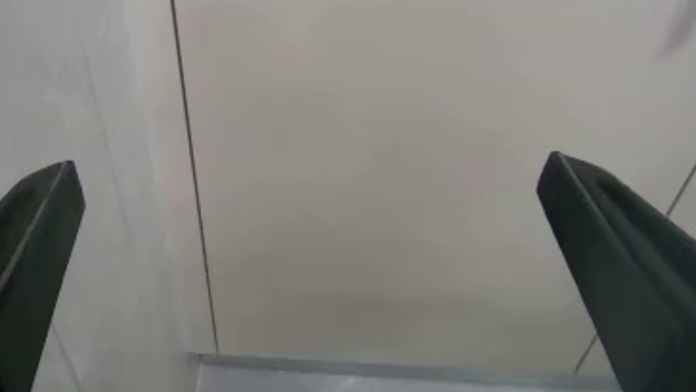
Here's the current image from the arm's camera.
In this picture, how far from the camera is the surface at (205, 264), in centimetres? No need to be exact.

58 centimetres

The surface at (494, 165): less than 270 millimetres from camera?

no

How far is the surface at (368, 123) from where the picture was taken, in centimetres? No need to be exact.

48 centimetres

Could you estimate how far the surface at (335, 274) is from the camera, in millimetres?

592 millimetres

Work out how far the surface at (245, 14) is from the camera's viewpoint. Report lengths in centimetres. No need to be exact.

41 centimetres

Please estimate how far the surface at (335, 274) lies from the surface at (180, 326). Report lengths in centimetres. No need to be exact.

18 centimetres

